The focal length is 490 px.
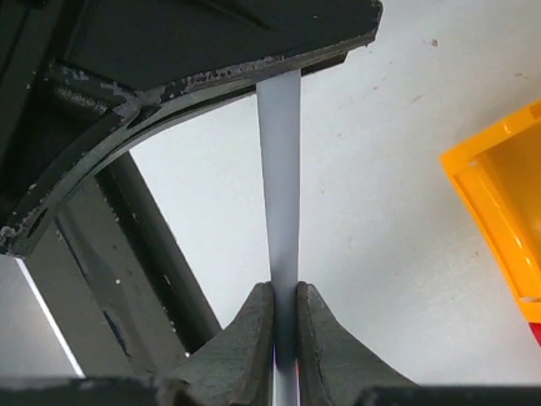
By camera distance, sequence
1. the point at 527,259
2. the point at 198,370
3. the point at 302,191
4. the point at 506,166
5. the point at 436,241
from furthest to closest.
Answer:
the point at 302,191 > the point at 436,241 > the point at 506,166 > the point at 527,259 > the point at 198,370

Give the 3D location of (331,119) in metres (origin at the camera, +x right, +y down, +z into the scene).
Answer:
(0.044, -0.060, 0.354)

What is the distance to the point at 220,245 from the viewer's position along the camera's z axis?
0.401 m

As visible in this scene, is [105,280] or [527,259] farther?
[105,280]

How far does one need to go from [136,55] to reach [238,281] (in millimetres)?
304

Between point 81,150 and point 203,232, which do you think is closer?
point 81,150

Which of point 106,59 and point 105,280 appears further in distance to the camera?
point 105,280

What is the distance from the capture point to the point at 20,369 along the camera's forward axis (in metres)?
0.505

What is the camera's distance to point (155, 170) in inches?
16.28

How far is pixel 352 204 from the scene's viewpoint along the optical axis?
357 millimetres

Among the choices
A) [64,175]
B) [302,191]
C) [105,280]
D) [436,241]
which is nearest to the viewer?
[64,175]

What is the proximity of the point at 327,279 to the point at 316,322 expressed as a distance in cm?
27.0

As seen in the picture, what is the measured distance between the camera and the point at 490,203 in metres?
0.285

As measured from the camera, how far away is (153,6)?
11.8cm

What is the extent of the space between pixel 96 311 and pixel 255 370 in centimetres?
41.0

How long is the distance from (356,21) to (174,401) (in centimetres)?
12.5

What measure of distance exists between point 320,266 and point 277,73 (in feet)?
0.845

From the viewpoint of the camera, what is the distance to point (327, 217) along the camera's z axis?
365mm

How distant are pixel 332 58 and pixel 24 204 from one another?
0.095m

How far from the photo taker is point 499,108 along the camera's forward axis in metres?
0.313

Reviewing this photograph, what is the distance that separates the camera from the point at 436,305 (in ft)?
1.131

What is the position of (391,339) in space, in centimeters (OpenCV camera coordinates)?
(9.2, 10.3, 36.0)

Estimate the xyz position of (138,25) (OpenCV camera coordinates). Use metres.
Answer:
(-0.030, -0.040, 0.115)
